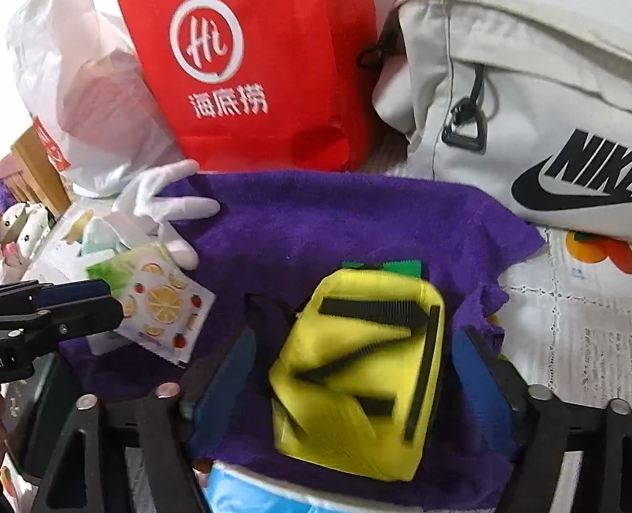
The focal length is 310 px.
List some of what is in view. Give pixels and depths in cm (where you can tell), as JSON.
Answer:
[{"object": "grey Nike bag", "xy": [564, 116], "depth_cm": 13.8}, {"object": "fruit-print cover", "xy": [623, 322]}]

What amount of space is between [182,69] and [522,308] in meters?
0.355

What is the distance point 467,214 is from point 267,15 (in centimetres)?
20.8

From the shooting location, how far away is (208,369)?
85 mm

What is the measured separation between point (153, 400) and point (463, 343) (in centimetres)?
10.2

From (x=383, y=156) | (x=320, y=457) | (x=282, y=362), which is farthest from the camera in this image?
(x=383, y=156)

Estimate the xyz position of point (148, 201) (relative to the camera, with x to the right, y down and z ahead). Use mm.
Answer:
(-154, -48, 249)

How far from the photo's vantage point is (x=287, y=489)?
97 millimetres

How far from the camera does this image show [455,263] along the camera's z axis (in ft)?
0.588

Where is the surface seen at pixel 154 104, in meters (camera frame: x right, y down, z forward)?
(-0.215, -0.190, 0.323)

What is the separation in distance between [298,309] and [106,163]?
31.7cm

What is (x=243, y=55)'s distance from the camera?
0.209m

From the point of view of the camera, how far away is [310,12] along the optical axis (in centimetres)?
16.7

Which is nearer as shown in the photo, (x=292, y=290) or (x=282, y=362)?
(x=282, y=362)

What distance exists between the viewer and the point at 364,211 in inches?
9.38

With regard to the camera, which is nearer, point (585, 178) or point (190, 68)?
point (585, 178)

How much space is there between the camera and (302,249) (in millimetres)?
238

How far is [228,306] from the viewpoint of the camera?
221 mm
